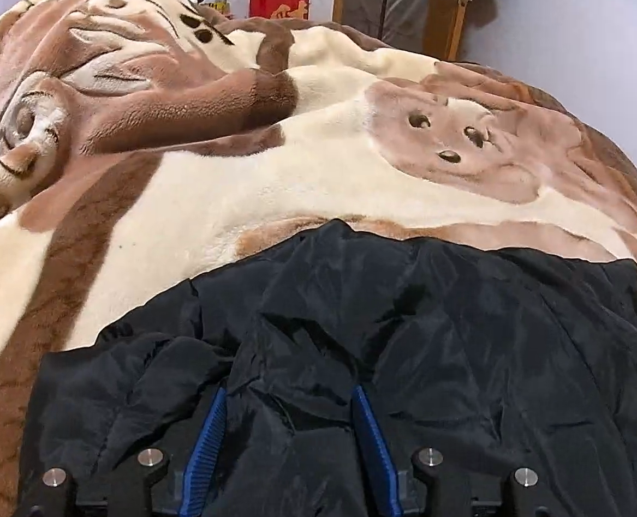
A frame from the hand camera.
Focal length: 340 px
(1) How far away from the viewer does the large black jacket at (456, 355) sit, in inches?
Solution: 5.4 in.
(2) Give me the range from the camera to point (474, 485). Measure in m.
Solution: 0.061 m.
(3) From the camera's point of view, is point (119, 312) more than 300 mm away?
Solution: No.
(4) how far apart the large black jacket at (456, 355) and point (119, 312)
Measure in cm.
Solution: 18.3 cm.
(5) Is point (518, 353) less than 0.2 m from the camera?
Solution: Yes.
